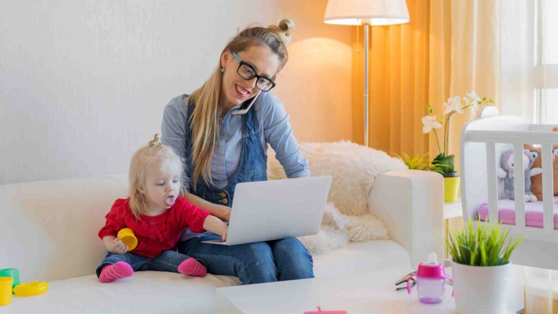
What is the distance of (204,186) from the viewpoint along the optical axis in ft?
6.53

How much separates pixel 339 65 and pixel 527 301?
1474 mm

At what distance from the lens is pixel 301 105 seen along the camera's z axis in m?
3.09

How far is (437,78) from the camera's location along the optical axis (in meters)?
2.94

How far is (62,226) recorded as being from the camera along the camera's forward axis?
193cm

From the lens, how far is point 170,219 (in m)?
1.87

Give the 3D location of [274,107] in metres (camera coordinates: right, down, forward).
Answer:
(-0.02, -0.17, 2.10)

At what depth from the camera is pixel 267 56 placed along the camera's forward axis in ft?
6.36

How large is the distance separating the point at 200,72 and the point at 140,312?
130 cm

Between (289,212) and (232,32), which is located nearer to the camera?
(289,212)

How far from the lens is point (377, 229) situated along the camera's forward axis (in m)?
2.28

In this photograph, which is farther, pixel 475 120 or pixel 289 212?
pixel 475 120

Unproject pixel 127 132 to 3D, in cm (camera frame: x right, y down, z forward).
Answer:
(-60, -10, 244)

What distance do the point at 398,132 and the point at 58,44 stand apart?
177 centimetres

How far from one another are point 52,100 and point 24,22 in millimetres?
282

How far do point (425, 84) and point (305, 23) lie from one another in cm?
66

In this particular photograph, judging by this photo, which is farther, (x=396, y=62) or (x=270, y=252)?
(x=396, y=62)

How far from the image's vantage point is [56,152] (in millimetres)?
2252

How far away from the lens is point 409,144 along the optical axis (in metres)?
3.17

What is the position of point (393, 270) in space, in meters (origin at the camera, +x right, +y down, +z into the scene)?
(0.30, 0.30, 1.64)

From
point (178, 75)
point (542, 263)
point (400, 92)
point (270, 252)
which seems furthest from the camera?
point (400, 92)

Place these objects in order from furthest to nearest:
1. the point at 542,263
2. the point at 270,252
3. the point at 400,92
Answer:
the point at 400,92
the point at 542,263
the point at 270,252

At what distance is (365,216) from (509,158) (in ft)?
1.89
